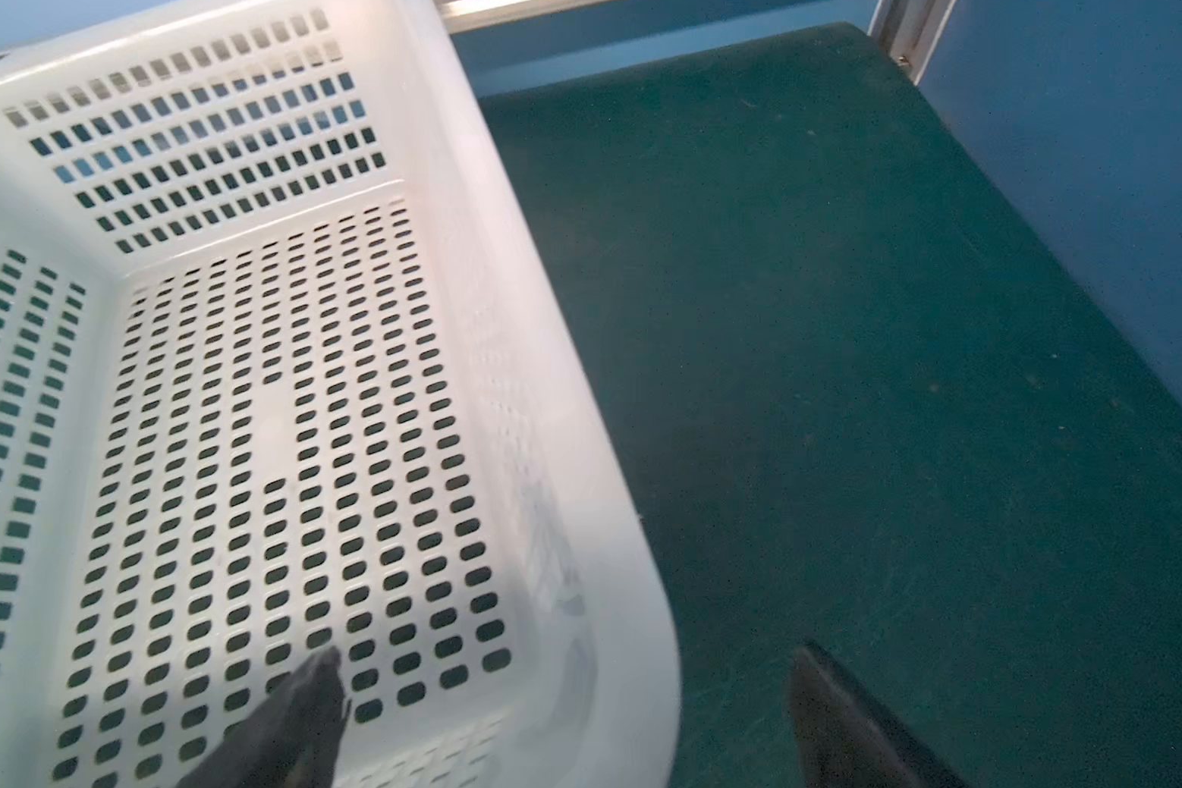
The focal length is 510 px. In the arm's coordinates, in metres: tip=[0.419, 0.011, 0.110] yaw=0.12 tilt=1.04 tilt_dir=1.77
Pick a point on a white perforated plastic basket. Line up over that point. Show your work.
White perforated plastic basket: at (214, 425)
Spot straight below the gripper: (584, 705)
Gap right in the image ≈ -0.178 m
Gap up in the image ≈ 0.113 m
Image right, in the arm's axes = (cos(yaw), sin(yaw)) = (cos(0.12), sin(0.12)) = (0.993, 0.120)
Image up, in the arm's axes = (-sin(yaw), cos(yaw)) = (-0.120, 0.993)
Move = gap right * image right + gap up * image up = -0.178 * (0.993, 0.120) + 0.113 * (-0.120, 0.993) = (-0.190, 0.091) m
Goal = tip + move = (0.419, 0.011) + (-0.190, 0.091) = (0.229, 0.102) m
Distance to move = sqrt((-0.190)^2 + 0.091^2) = 0.211 m
Lined up already (within 0.02 m)? 0.211 >= 0.02, so no
